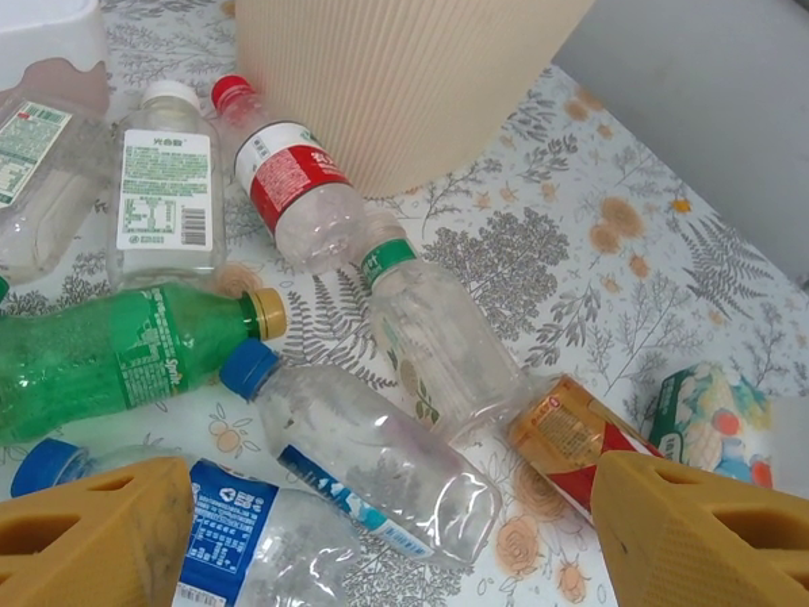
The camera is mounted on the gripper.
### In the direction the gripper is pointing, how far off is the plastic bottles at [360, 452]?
13.5 centimeters in the pointing direction.

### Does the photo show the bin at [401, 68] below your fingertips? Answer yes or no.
No.

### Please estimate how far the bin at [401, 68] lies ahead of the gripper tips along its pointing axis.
About 27.4 centimeters, forward only.

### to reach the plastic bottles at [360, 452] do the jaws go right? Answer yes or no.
no

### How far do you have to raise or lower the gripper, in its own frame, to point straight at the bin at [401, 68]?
The up/down offset of the bin at [401, 68] from the tool axis, in the end effector's frame, is 5.2 centimeters up.

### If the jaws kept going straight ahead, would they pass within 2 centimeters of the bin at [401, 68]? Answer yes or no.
no

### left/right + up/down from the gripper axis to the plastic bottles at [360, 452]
Shift 1.4 centimeters to the left and 12.0 centimeters down.

